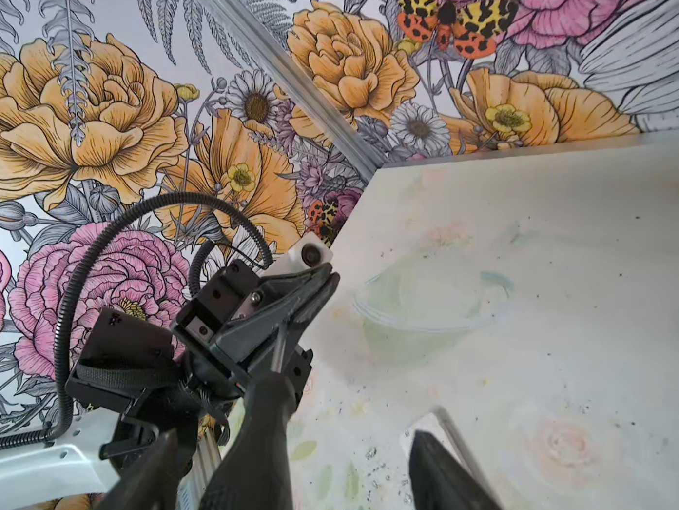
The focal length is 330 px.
Check: the spot at pixel x=165, y=493 nearer than 4.9cm to camera?
No
Who's closer to the camera, the spot at pixel x=557, y=421 or the spot at pixel x=83, y=378?
The spot at pixel x=83, y=378 is closer.
Give me the direct distance from the spot at pixel x=117, y=261 to the spot at pixel x=165, y=493.
Best guess: 64.6cm.
